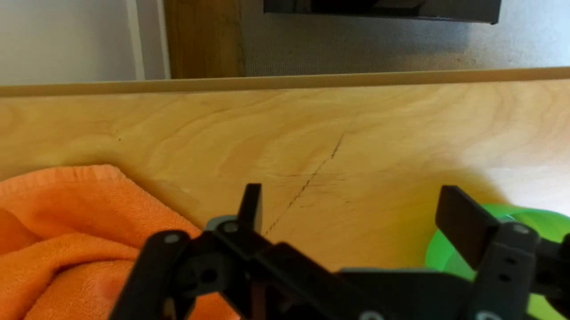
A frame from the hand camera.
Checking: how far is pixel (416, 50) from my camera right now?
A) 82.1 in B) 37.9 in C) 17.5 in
B
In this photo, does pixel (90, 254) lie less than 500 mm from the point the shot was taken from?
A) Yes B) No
A
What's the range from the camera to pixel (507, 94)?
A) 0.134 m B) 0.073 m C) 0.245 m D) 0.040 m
C
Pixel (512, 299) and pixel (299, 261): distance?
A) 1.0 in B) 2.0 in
B
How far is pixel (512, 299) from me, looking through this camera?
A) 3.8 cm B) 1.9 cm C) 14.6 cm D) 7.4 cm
D
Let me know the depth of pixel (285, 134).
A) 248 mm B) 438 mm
A
